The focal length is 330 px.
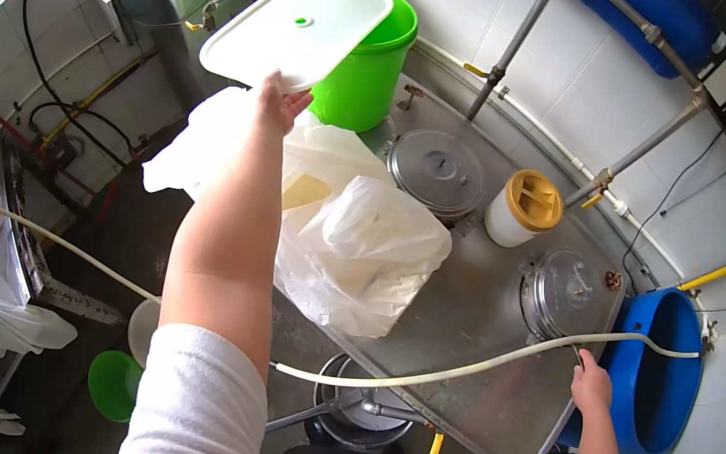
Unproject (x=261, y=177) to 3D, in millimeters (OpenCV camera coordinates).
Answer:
(-114, -57, 357)

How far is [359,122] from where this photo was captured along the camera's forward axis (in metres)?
0.790

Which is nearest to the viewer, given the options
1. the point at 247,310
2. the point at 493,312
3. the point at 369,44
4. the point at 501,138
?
the point at 247,310

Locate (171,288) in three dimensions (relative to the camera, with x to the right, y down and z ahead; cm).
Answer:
(-16.3, 5.0, 24.1)

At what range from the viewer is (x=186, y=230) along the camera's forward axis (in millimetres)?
268

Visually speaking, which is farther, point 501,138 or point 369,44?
point 501,138

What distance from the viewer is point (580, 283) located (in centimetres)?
66.2

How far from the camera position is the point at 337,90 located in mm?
676

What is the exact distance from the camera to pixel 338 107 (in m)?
0.736

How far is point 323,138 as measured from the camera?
592 millimetres

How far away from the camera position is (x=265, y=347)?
252 millimetres

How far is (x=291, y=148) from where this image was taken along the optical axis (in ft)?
1.841

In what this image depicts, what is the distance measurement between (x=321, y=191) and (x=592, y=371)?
682mm

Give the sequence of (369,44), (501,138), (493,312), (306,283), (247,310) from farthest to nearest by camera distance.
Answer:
(501,138), (493,312), (369,44), (306,283), (247,310)

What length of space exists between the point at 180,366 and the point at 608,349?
100.1cm

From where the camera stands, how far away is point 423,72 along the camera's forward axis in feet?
4.080

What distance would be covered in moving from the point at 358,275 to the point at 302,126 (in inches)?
11.33

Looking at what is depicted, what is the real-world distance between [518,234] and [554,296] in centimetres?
16.8

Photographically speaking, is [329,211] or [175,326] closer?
[175,326]

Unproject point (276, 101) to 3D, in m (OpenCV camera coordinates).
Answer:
(-0.124, -0.182, 0.439)

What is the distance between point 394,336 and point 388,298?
13.8cm

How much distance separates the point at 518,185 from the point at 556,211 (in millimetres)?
107

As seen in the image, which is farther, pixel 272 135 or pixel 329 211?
pixel 329 211
